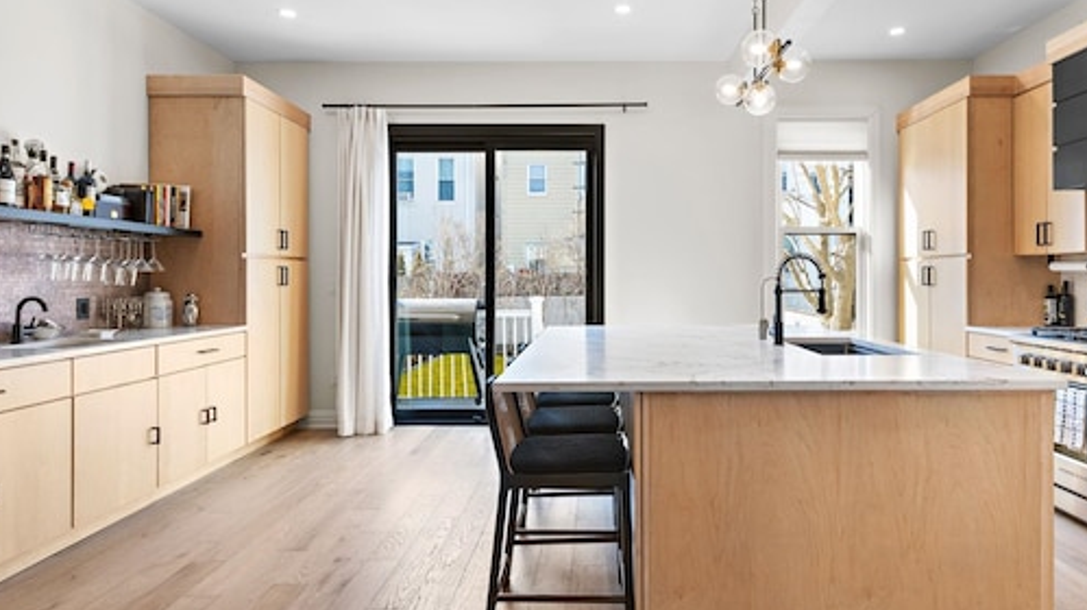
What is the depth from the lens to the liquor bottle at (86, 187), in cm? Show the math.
Edges: (84, 159), (89, 215)
True size across the view ≈ 28.3 cm
Size in the image = √((89 − 84)² + (215 − 159)²) = 56 px
Focal length ≈ 770 px
Distance from the camera = focal length × true size ÷ size in the image = 770 × 28.3 ÷ 56 = 389.1 cm
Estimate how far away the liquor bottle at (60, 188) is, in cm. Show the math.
Edges: (57, 156), (57, 213)
True size across the view ≈ 26.5 cm
Size in the image = 213 − 156 = 57 px
Distance from the camera = focal length × true size ÷ size in the image = 770 × 26.5 ÷ 57 = 358.0 cm
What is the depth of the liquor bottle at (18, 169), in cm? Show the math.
Edges: (17, 138), (22, 207)
True size across the view ≈ 30.5 cm
Size in the image = √((22 − 17)² + (207 − 138)²) = 69 px
Distance from the camera = focal length × true size ÷ size in the image = 770 × 30.5 ÷ 69 = 340.4 cm
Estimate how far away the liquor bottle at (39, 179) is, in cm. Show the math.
Edges: (41, 147), (38, 210)
True size across the view ≈ 28.1 cm
Size in the image = √((41 − 38)² + (210 − 147)²) = 63 px
Distance from the camera = focal length × true size ÷ size in the image = 770 × 28.1 ÷ 63 = 343.4 cm
